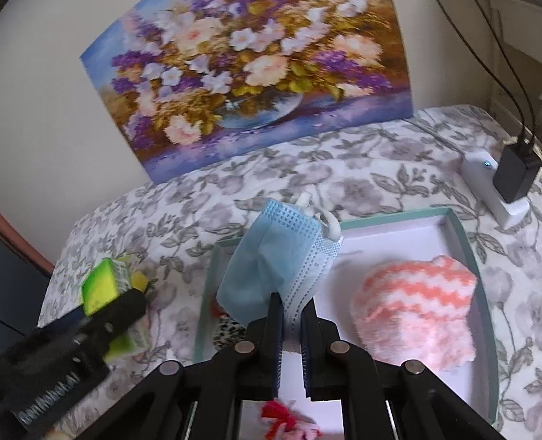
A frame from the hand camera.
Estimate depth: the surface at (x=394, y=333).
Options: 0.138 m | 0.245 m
0.138 m
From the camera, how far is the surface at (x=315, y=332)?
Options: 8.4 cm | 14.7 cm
8.4 cm
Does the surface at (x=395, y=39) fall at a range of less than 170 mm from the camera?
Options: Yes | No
No
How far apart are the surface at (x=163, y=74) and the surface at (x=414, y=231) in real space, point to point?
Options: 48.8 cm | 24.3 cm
48.8 cm
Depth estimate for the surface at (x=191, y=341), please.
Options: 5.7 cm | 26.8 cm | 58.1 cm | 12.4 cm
26.8 cm
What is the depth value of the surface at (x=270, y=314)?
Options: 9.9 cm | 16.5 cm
9.9 cm
